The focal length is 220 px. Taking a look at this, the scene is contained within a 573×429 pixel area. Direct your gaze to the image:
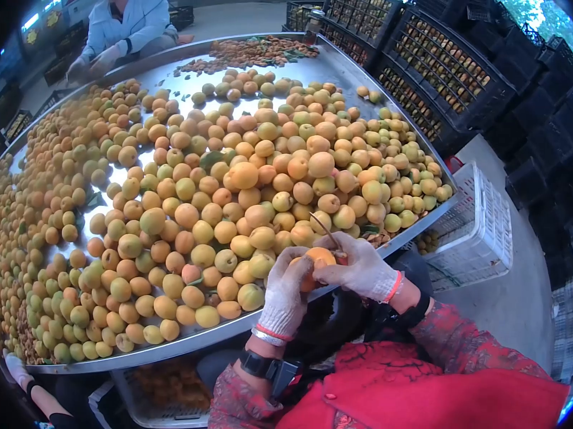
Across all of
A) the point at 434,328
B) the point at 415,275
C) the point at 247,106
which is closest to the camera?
the point at 434,328

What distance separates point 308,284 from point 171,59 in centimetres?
101.2

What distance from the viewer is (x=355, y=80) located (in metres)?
0.795

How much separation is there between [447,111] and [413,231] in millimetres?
492

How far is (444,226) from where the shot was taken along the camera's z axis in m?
0.927

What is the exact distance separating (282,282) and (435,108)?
0.798 meters

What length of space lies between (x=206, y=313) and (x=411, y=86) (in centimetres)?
98.3

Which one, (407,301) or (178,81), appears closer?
(407,301)

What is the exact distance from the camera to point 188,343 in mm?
308

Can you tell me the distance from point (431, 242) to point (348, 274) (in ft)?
3.281

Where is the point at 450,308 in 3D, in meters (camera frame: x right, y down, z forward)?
(0.255, 0.151, 0.252)

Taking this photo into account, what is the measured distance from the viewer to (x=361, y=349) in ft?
1.218

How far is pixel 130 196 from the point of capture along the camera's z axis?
392 millimetres

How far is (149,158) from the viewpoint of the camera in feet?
1.719

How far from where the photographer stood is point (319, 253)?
1.024ft

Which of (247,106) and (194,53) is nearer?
(247,106)

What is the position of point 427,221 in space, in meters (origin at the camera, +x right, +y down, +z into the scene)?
(0.371, 0.020, 0.498)

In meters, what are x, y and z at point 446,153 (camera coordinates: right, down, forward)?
(0.695, -0.265, 0.751)

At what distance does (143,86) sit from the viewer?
623 millimetres

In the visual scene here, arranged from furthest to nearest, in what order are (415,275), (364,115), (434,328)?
1. (364,115)
2. (415,275)
3. (434,328)

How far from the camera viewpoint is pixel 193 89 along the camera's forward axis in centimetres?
60.8

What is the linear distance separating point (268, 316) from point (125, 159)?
1.644 feet
